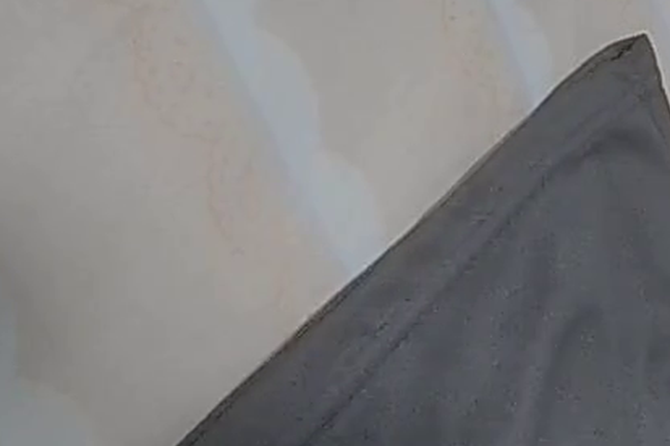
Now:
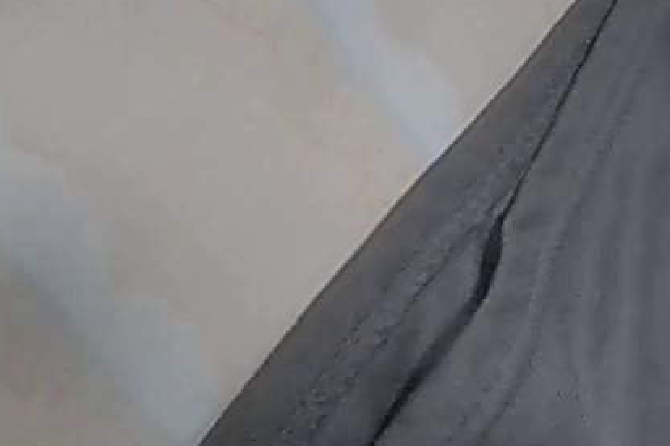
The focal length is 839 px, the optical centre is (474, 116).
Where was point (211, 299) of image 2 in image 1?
[114, 399]
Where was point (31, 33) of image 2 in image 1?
out of view
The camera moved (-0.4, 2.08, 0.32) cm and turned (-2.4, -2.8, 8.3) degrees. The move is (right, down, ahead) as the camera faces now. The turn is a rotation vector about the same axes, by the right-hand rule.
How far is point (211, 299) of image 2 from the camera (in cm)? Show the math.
In image 1: (114, 399)
Lens distortion: too large to triangulate
Depth: about 13.8 cm
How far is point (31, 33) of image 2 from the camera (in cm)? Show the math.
In image 1: out of view, so can't triangulate
Depth: about 12.8 cm
